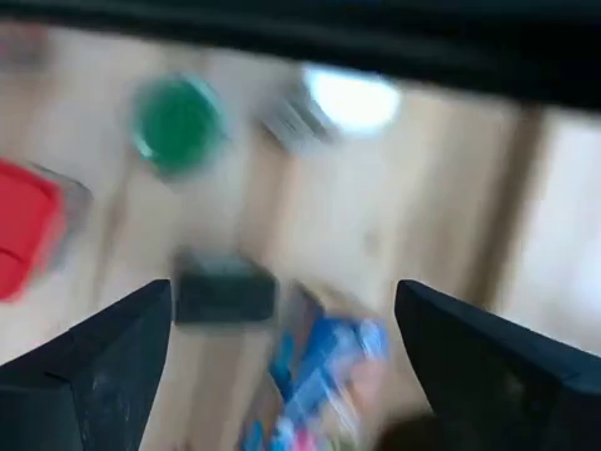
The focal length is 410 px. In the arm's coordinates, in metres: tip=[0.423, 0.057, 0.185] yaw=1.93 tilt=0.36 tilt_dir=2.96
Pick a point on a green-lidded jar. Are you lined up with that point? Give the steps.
Green-lidded jar: at (178, 118)
Where the gripper would land: (210, 238)
Error right in the picture: about -0.026 m
Error up in the picture: about 0.063 m
Picture right, in the arm's axes = (cos(yaw), sin(yaw)) = (cos(1.93), sin(1.93)) = (-0.352, 0.936)
Picture up, in the arm's axes = (-sin(yaw), cos(yaw)) = (-0.936, -0.352)
Move = error right * picture right + error up * picture up = -0.026 * (-0.352, 0.936) + 0.063 * (-0.936, -0.352) = (-0.050, -0.047) m
Goal = tip + move = (0.423, 0.057) + (-0.050, -0.047) = (0.373, 0.010) m
Distance to move = sqrt((-0.050)^2 + (-0.047)^2) = 0.069 m
Lined up (within 0.02 m)? 0.069 >= 0.02, so no
